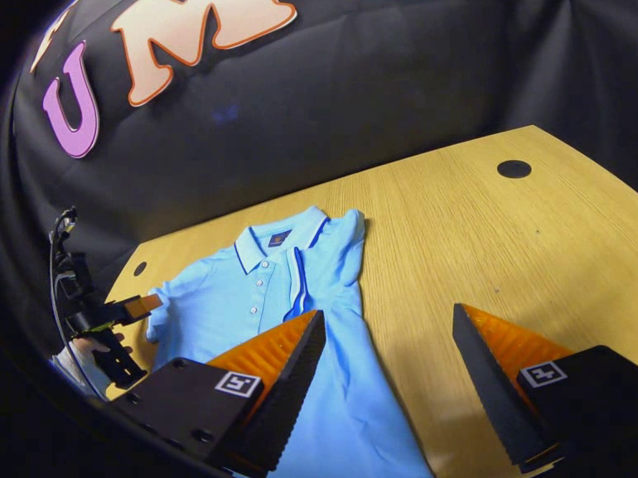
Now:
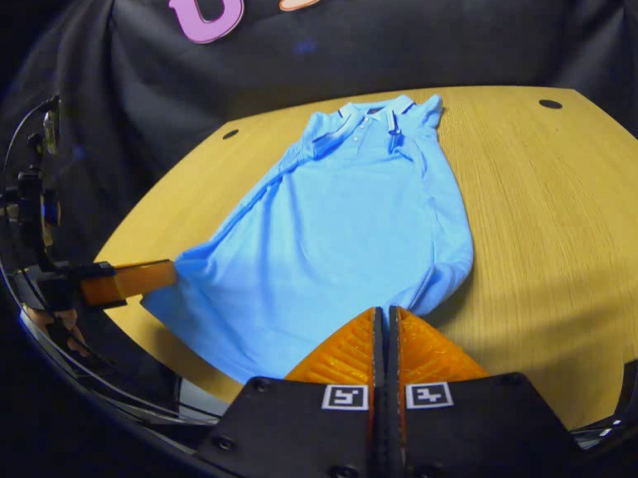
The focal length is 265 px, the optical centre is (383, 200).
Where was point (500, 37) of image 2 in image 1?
[426, 76]
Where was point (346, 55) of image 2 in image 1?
[225, 152]
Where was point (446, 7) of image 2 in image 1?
[339, 48]
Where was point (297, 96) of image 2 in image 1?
[190, 211]
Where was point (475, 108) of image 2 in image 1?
[412, 210]
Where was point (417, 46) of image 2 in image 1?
[311, 119]
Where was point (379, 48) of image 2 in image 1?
[262, 133]
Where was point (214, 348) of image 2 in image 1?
out of view
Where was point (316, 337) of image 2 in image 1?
out of view
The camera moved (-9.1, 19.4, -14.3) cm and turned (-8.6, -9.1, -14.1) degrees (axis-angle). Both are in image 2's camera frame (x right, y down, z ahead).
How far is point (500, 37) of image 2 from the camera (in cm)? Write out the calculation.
In image 1: (426, 76)
Lens distortion: too large to triangulate
Depth ≈ 49.8 cm
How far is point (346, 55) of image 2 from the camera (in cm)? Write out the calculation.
In image 1: (225, 152)
Lens distortion: too large to triangulate
Depth ≈ 58.0 cm
